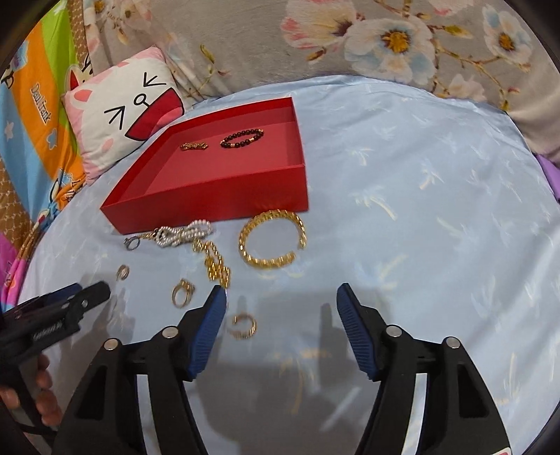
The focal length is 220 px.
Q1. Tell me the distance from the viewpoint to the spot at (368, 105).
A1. Roughly 0.335 meters.

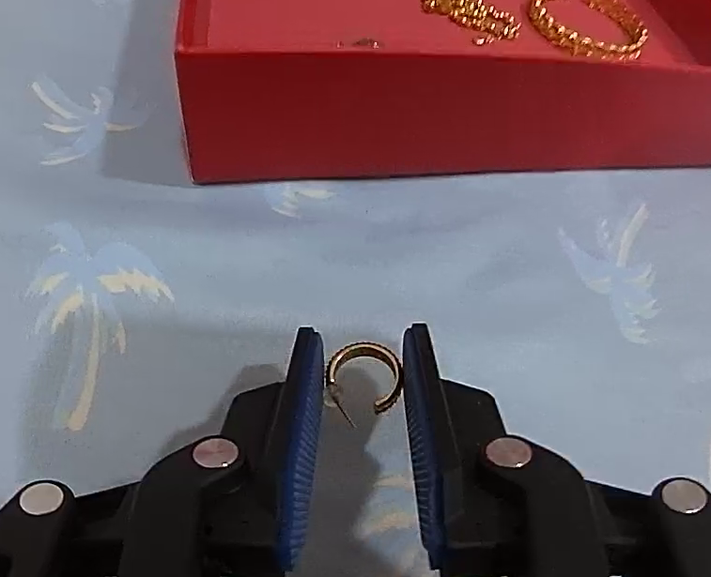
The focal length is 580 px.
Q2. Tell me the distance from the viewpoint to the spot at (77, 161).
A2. Roughly 0.166 meters.

